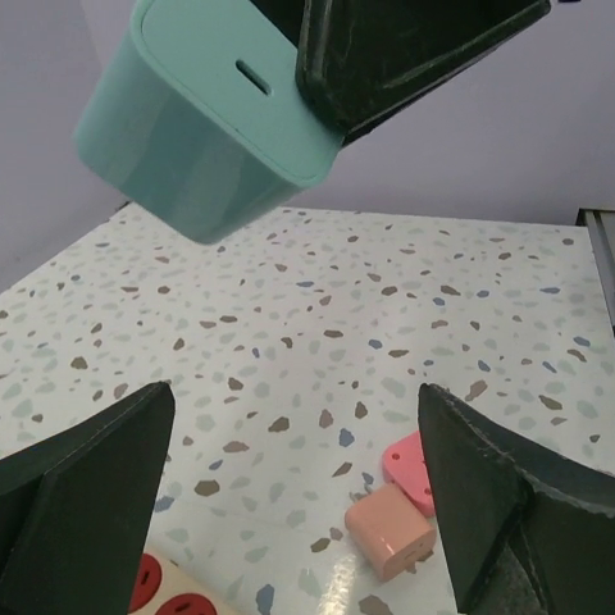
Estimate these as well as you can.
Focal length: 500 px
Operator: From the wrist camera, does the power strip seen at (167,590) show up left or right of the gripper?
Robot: Left.
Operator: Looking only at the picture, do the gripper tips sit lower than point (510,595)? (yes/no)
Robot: No.
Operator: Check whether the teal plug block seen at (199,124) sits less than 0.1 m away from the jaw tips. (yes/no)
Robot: Yes.
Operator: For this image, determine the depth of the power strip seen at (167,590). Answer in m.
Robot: 0.283 m.
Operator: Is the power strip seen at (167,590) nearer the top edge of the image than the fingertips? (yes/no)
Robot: No.
